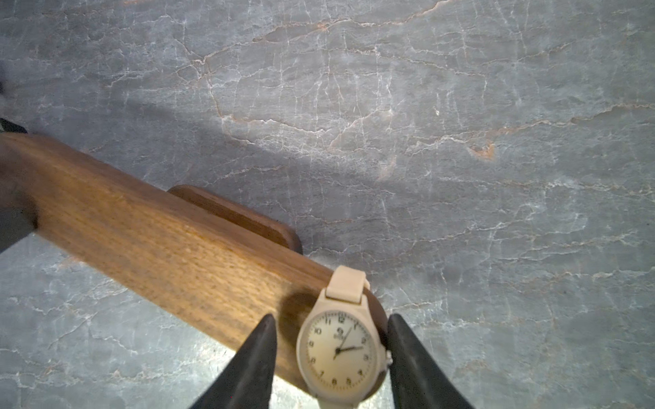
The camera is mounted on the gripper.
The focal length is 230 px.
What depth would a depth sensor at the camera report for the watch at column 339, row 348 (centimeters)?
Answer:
Depth: 7.7 cm.
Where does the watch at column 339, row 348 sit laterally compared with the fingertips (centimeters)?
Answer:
Estimate: 0.3 cm to the right.
